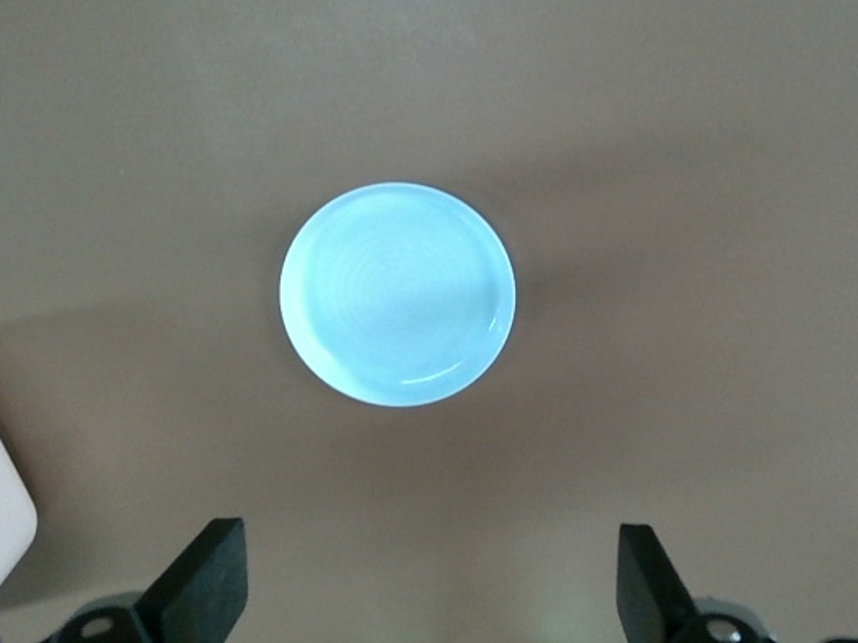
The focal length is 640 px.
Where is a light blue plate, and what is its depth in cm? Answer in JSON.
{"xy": [397, 287], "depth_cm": 51.4}
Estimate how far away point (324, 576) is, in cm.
60.3
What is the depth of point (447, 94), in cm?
47.4
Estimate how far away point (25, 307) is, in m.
0.500
